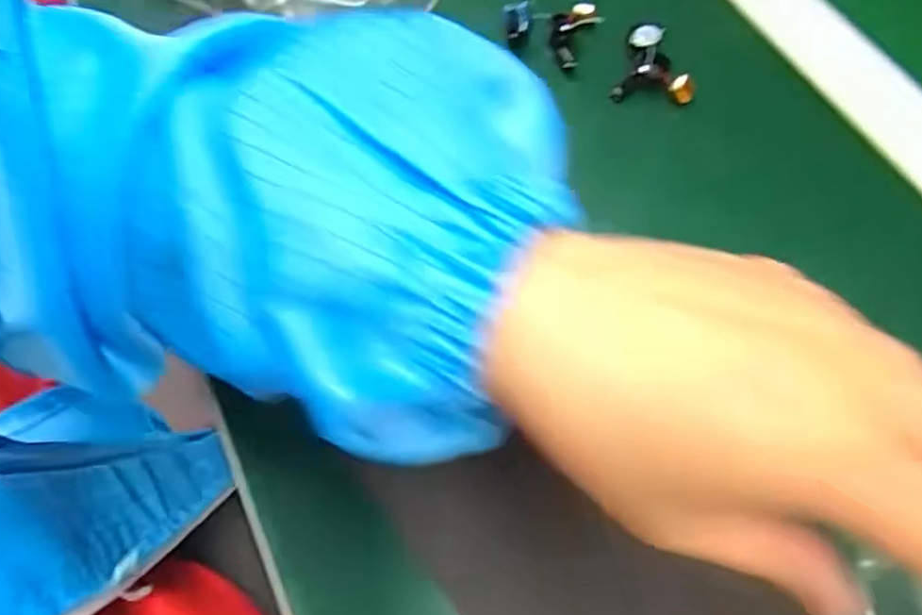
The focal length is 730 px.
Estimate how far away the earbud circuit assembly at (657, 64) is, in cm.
34.5
